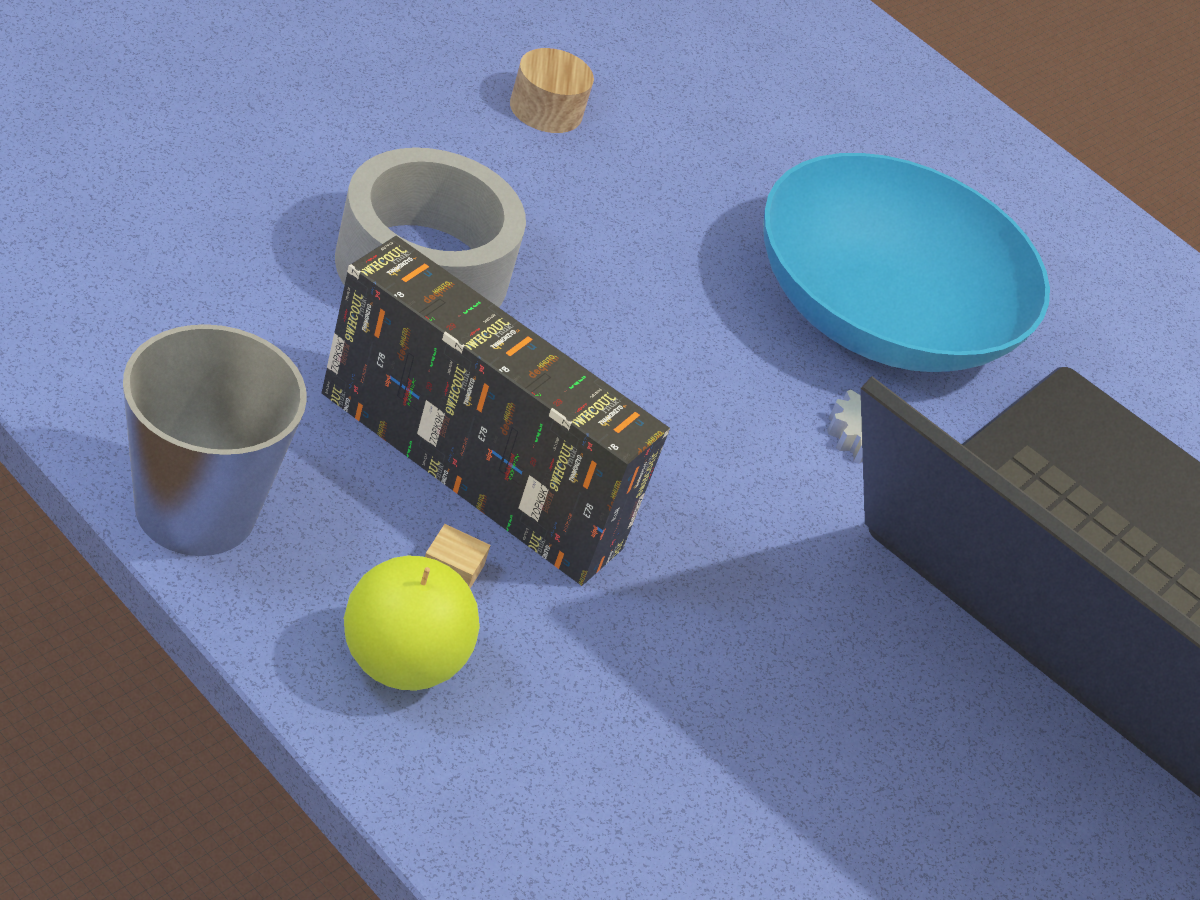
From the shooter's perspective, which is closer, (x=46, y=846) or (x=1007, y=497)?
(x=1007, y=497)

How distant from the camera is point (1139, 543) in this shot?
1.146 metres

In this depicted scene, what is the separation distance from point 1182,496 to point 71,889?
2.937ft

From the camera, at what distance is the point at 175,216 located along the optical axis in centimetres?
115.4

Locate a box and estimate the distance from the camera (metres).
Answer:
(491, 409), 1.012 metres

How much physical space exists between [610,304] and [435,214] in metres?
0.115

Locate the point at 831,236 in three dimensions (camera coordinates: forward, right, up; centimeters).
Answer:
(127.7, 14.5, 13.3)

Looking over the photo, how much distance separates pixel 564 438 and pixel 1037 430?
339 mm

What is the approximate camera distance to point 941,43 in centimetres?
274.2

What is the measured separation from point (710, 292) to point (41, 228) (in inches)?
15.25

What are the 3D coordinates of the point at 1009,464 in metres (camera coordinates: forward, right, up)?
(1.165, 0.233, -0.008)

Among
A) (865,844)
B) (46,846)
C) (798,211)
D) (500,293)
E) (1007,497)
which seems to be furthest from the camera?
(46,846)

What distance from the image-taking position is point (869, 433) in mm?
976

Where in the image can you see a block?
(459, 552)

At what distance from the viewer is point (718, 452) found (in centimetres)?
113.1

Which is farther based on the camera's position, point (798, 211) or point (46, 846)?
point (46, 846)

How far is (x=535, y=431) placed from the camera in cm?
100.1

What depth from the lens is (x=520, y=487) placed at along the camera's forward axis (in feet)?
3.373

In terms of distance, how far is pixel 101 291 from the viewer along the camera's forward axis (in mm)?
1099
